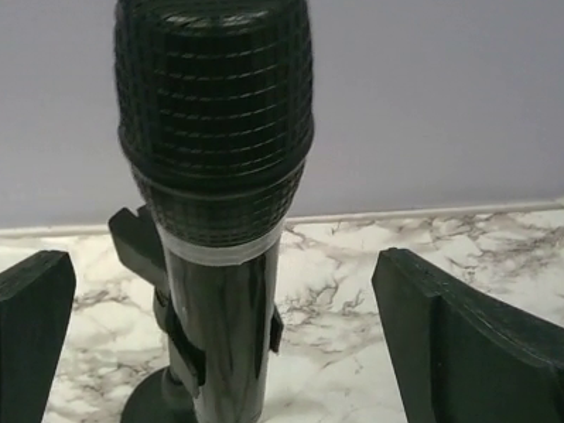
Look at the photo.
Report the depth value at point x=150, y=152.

11.3 cm.

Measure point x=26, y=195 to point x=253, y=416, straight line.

39.0 cm.

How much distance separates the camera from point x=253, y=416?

23.9 cm.

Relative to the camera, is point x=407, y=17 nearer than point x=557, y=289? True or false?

True.

